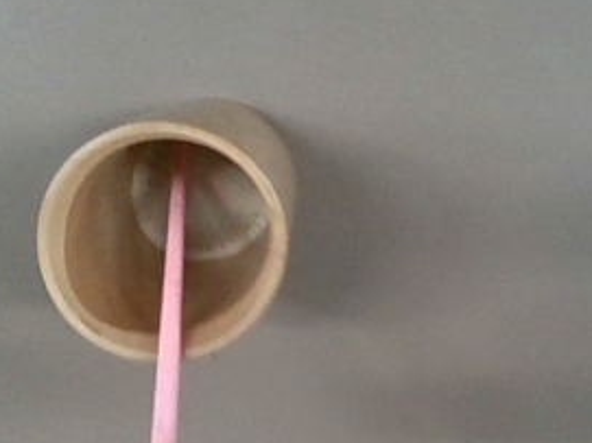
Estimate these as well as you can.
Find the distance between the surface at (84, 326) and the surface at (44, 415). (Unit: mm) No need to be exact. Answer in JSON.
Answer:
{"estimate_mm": 169}
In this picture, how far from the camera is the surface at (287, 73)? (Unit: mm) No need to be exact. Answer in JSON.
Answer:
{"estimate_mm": 388}
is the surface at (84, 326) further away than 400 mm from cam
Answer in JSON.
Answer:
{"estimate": false}
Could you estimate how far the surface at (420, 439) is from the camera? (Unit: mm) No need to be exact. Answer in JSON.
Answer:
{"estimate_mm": 423}
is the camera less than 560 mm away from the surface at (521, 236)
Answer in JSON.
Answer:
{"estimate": true}
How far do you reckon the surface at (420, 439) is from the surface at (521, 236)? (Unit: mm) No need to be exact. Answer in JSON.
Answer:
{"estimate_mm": 115}
